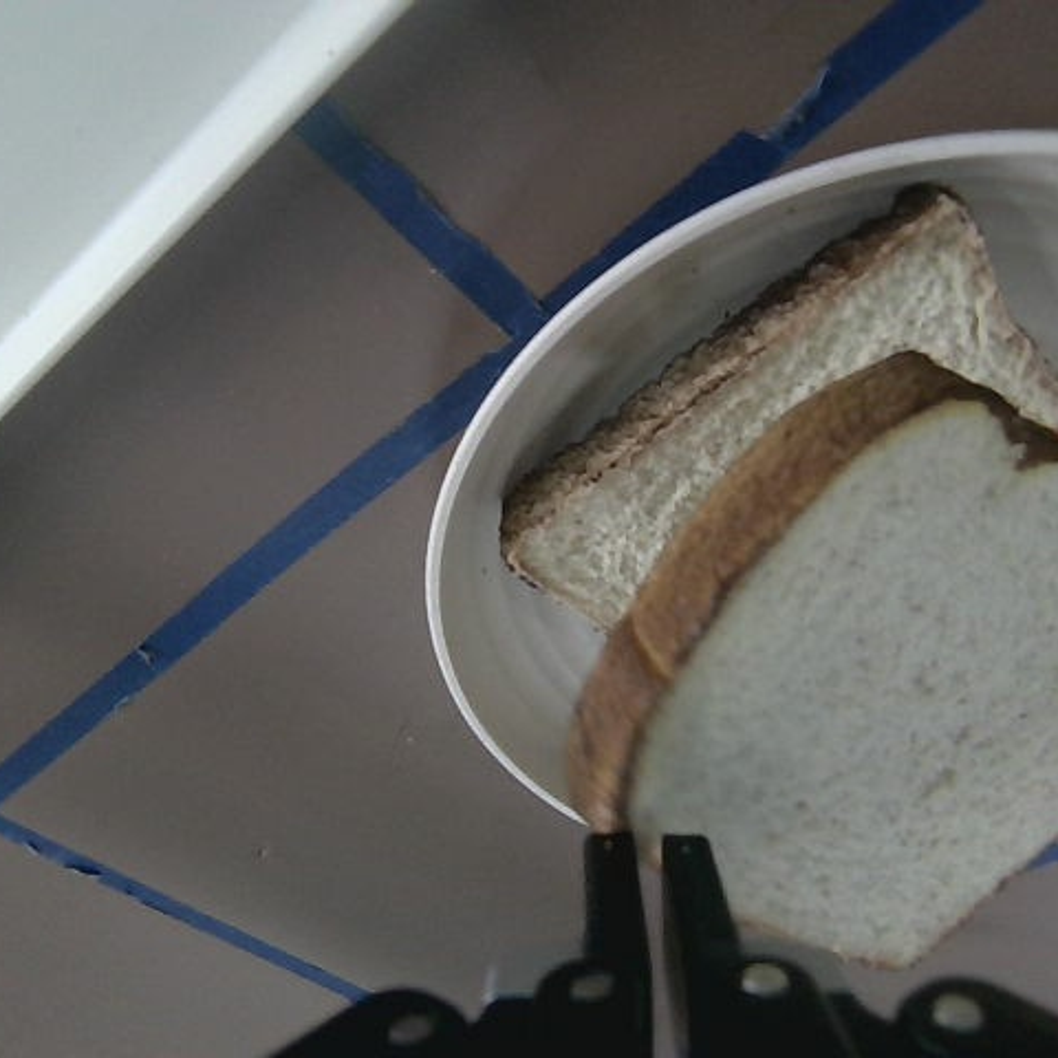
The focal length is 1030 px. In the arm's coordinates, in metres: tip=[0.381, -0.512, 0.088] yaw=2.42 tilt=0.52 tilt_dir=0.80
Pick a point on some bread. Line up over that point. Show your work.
Bread: pixel (918, 638)
Where the gripper would land: (636, 598)
Offset right in the image ≈ 0.044 m
Offset up in the image ≈ 0.027 m, ignoring height (the point only appears below the landing spot because of the viewpoint)
Image right, in the arm's axes = (cos(yaw), sin(yaw)) = (cos(2.42), sin(2.42)) = (-0.751, 0.661)
Image up, in the arm's axes = (-sin(yaw), cos(yaw)) = (-0.661, -0.751)
Move = offset right × image right + offset up × image up = 0.044 × (-0.751, 0.661) + 0.027 × (-0.661, -0.751) = (-0.051, 0.009) m
Goal = tip + move = (0.381, -0.512) + (-0.051, 0.009) = (0.330, -0.503) m
Length of the move = √((-0.051)² + 0.009²) = 0.052 m
Lined up before moving (within 0.02 m)? 0.052 ≥ 0.02, so no
